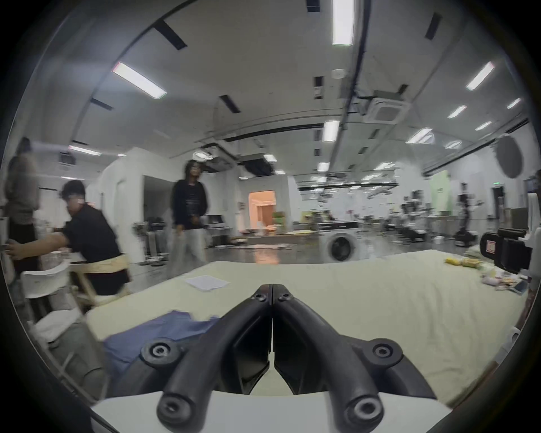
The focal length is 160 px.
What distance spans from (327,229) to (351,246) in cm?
44.9

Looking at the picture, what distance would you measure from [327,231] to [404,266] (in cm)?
135.5

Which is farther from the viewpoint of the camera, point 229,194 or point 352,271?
point 229,194

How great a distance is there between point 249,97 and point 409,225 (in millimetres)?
7094

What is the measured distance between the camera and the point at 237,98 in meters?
4.614

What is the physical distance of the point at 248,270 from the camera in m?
1.089

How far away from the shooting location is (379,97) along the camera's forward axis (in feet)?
7.373

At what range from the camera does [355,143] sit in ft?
25.707

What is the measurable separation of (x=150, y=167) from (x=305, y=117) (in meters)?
5.969

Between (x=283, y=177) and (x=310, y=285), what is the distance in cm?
686.1

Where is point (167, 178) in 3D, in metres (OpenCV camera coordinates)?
(-3.307, -1.222, 4.319)

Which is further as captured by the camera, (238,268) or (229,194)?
(229,194)

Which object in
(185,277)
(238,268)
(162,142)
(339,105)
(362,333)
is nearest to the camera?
(362,333)

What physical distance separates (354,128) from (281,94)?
14.094ft

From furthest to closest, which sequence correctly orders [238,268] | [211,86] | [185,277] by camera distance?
[211,86] > [238,268] > [185,277]

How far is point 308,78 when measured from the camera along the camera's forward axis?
3740mm

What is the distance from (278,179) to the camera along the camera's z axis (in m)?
7.277

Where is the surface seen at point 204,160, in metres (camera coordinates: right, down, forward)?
(-2.811, -2.395, 6.120)

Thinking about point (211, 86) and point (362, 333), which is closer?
point (362, 333)

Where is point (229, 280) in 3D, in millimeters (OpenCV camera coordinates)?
(-240, 368, 856)

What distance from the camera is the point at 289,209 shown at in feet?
23.181

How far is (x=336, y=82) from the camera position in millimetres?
3754

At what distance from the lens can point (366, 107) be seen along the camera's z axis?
2831mm
